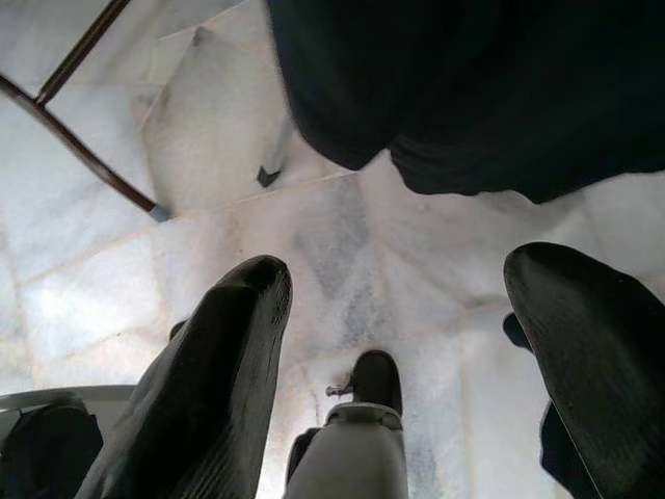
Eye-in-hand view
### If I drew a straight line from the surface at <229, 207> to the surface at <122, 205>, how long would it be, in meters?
approx. 0.185 m

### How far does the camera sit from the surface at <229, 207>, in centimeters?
approx. 68.3 cm

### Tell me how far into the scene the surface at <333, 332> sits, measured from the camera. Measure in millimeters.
approx. 656 mm

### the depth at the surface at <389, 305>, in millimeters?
approx. 652 mm

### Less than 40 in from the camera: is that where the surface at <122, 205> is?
yes

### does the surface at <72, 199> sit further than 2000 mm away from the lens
no

